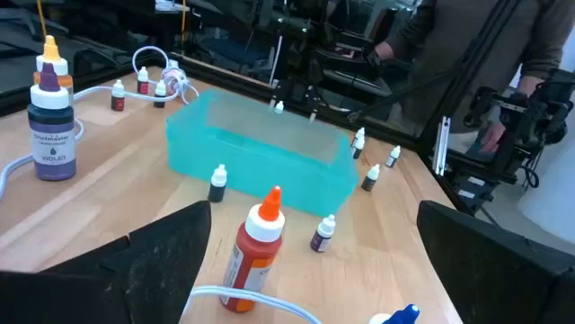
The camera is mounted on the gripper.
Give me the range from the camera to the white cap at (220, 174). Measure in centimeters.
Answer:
34.2 cm.
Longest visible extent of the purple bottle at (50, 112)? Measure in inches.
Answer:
4.6 in.
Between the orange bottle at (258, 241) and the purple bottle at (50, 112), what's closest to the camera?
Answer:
The orange bottle.
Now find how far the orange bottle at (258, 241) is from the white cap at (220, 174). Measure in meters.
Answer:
0.151 m.
